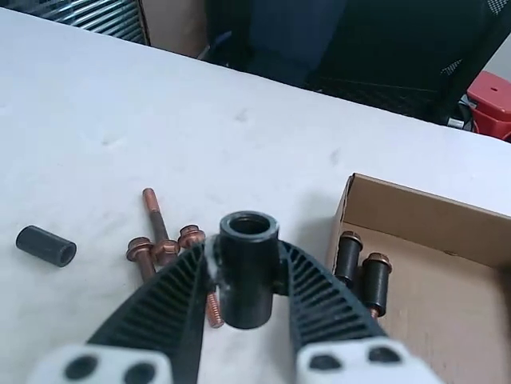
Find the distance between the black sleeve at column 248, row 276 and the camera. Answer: 114 mm
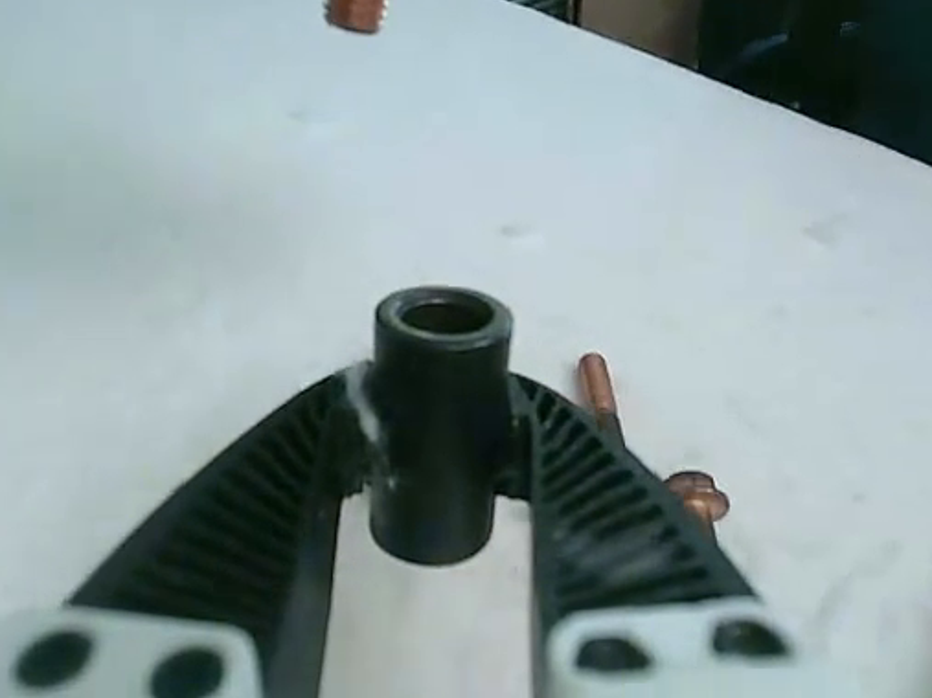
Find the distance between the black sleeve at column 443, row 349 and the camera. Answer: 111 mm
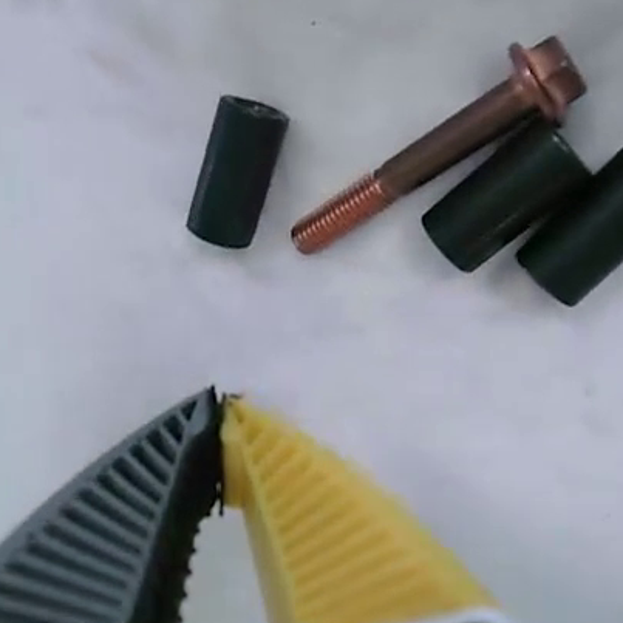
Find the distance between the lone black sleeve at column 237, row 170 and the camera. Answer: 173 mm
